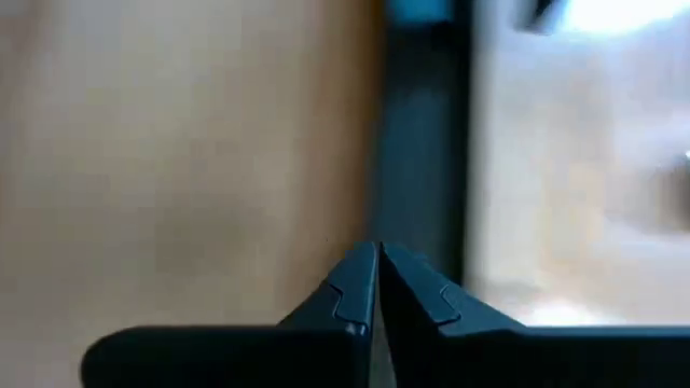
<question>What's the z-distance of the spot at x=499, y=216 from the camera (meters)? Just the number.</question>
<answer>0.161</answer>
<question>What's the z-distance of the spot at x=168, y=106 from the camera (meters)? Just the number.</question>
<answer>0.111</answer>
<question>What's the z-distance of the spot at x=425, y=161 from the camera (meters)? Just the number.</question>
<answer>0.148</answer>
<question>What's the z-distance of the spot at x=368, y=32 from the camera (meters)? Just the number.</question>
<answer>0.145</answer>
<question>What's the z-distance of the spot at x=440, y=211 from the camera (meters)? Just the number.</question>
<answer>0.148</answer>
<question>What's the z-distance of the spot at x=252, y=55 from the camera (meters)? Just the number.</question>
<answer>0.124</answer>
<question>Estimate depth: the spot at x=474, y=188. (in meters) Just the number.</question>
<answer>0.157</answer>
